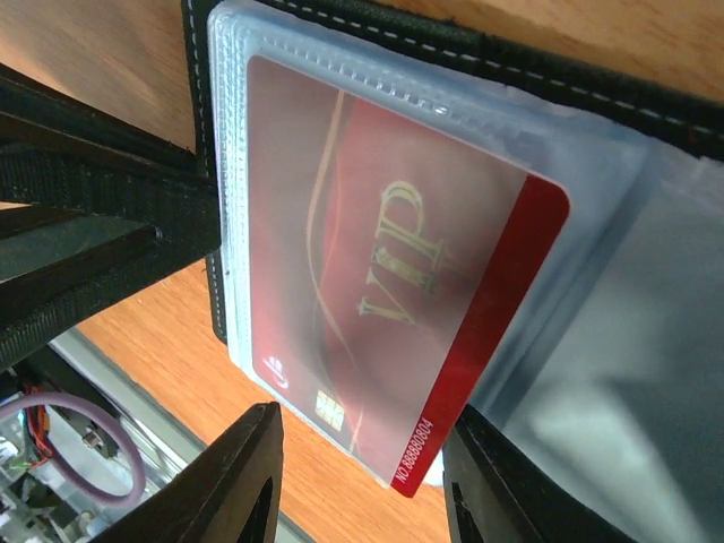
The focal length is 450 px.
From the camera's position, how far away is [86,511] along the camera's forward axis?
50.8 centimetres

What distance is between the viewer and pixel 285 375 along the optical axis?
0.365ft

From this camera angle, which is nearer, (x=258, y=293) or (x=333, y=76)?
(x=333, y=76)

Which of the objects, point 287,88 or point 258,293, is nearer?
point 287,88

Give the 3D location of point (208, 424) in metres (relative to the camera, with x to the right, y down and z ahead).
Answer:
(-0.067, 0.070, 0.198)

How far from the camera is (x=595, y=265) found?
63 millimetres

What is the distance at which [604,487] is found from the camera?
0.089 m

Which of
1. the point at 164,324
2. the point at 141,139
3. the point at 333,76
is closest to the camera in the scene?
the point at 333,76

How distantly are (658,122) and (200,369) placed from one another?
16.3cm

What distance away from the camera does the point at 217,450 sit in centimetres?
7.1

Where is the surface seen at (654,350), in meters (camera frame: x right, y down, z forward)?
(0.045, 0.012, 0.067)

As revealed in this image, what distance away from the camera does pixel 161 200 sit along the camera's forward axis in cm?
8.3

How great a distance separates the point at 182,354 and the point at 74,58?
0.350ft

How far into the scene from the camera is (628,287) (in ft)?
0.207

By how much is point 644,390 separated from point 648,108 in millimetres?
45

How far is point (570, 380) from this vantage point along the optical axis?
76 millimetres

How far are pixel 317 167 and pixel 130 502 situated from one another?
288mm

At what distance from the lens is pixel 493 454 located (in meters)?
0.069

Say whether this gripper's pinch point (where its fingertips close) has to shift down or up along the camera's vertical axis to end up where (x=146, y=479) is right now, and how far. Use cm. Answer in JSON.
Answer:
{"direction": "down", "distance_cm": 10.5}

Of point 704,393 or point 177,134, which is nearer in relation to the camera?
point 704,393

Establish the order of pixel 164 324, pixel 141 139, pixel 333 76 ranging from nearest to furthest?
pixel 333 76 < pixel 141 139 < pixel 164 324

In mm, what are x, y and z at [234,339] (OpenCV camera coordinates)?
(-34, 19, 121)

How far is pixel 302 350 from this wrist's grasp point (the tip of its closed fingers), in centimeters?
2.1

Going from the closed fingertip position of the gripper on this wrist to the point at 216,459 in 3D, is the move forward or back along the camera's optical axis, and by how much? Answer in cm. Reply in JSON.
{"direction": "back", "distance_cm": 2.8}

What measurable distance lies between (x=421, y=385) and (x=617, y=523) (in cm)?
5.6

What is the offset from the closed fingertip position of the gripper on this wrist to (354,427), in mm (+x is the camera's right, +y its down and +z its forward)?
(-2, 3, 7)

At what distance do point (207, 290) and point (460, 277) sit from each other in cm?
9.5
